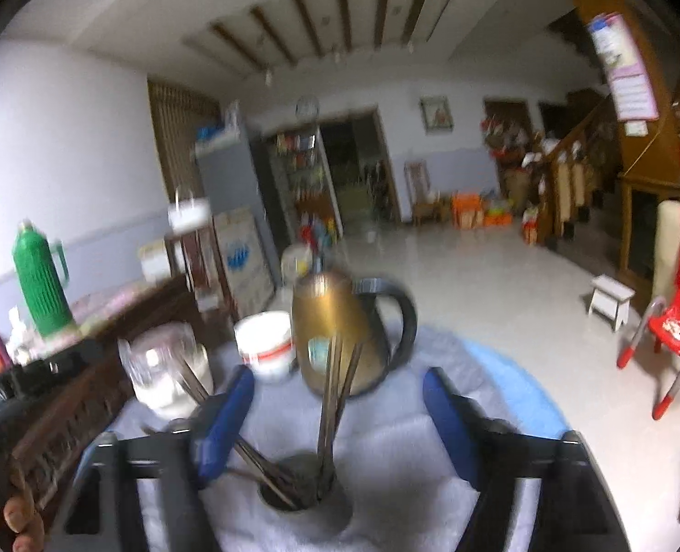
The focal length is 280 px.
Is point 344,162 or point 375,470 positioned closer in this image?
point 375,470

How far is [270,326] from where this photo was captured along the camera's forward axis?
52.8cm

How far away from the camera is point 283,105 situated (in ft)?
12.80

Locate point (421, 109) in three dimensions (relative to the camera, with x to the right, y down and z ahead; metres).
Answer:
(1.292, -2.677, 3.813)

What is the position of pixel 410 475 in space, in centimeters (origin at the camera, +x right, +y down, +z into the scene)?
(9.0, 24.5, 27.8)

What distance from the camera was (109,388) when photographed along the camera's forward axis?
1.539ft

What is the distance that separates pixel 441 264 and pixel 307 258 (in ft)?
4.20

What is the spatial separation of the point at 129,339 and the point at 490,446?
0.80m

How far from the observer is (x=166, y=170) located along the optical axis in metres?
2.13

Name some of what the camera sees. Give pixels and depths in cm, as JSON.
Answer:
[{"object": "cup", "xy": [302, 497], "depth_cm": 21.3}, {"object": "chopsticks", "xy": [329, 409], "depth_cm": 22.5}]

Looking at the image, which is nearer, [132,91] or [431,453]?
[431,453]

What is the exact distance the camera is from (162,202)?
6.709 feet

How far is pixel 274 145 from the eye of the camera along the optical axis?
420.8 cm

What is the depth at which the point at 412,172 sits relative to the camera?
414.1cm

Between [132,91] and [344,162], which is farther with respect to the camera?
[344,162]

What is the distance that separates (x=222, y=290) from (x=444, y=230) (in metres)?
3.22

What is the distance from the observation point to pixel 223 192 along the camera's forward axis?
2653 millimetres

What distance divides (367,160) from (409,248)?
2.06 metres
